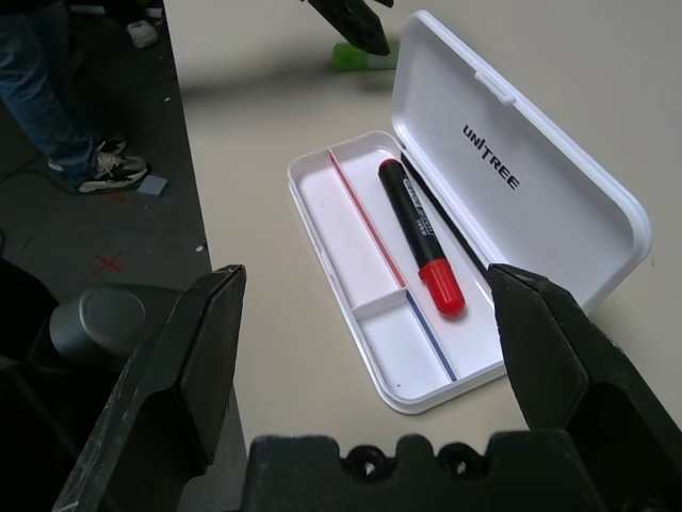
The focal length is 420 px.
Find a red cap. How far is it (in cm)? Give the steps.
Position in the image: (437, 274)
Opposite edges: (430, 261), (456, 315)
Apparent size = √((456 − 430)² + (315 − 261)²) = 60 px
Real size ≈ 3.4 cm
Distance = focal length × real size ÷ apparent size = 420 × 3.4 ÷ 60 = 23.8 cm
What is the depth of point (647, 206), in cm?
26.7
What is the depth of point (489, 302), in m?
0.239
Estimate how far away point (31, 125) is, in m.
1.192
